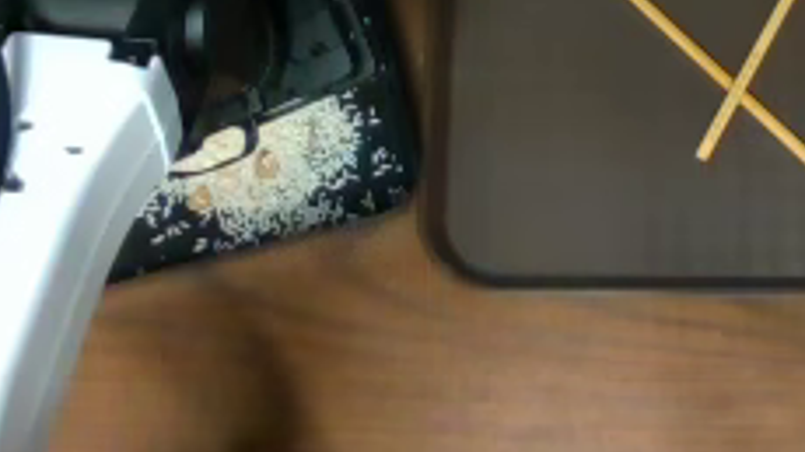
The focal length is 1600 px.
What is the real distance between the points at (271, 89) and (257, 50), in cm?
4.4
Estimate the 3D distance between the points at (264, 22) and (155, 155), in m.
0.149
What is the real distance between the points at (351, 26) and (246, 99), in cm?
7.0
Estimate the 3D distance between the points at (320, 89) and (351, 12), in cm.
4.3
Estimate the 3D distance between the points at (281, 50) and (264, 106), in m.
0.033
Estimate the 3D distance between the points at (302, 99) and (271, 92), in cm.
1.5
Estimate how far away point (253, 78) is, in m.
0.677
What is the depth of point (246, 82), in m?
0.671
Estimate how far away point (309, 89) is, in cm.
72.0
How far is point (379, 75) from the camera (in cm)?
74.0
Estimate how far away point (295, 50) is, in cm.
72.3
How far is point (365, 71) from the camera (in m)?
0.740
